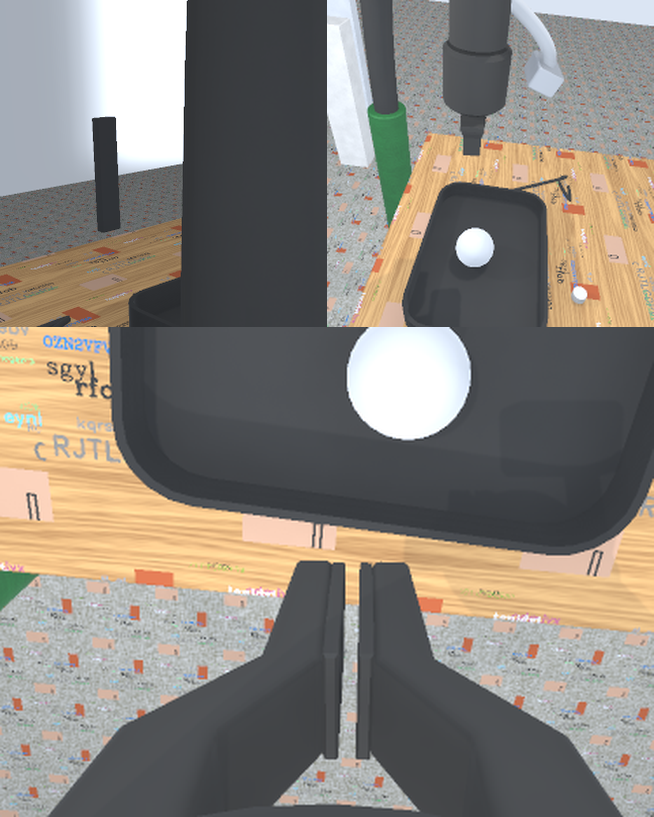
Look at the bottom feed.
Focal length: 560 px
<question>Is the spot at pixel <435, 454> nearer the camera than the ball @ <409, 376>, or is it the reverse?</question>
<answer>the ball @ <409, 376></answer>
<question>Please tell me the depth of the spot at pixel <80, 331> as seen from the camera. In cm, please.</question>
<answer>28.0 cm</answer>
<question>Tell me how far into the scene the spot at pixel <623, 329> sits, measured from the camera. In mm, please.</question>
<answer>255 mm</answer>
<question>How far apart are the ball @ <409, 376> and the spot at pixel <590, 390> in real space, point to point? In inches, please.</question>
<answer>4.5 in</answer>
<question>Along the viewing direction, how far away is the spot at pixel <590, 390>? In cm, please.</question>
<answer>27.1 cm</answer>
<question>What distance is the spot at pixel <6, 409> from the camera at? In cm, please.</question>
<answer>30.4 cm</answer>
